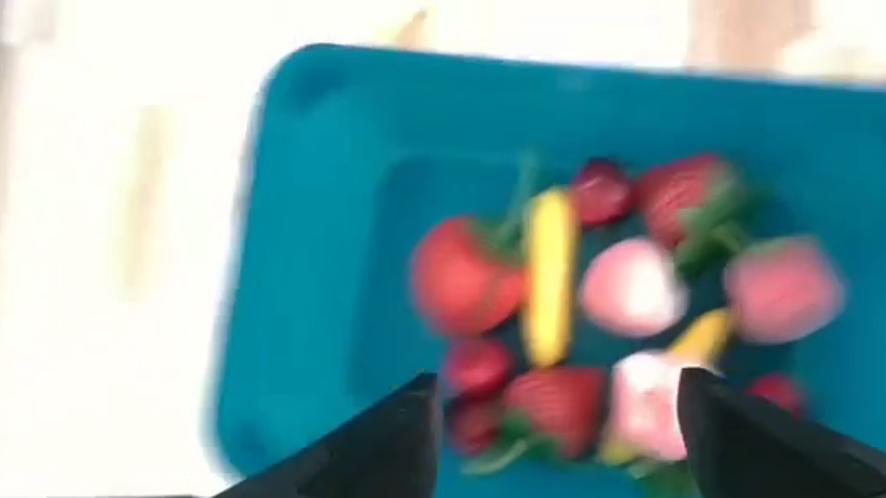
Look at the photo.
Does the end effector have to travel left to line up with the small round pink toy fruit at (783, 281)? no
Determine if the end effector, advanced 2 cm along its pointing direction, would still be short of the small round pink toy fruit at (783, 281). yes
